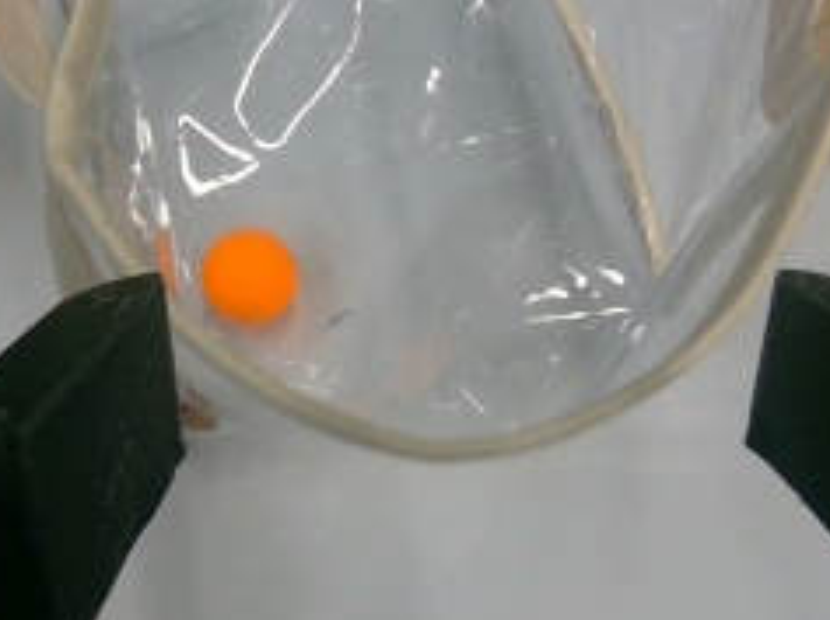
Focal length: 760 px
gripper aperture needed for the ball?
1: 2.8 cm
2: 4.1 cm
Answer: 2
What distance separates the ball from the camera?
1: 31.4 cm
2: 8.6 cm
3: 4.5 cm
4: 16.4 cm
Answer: 1
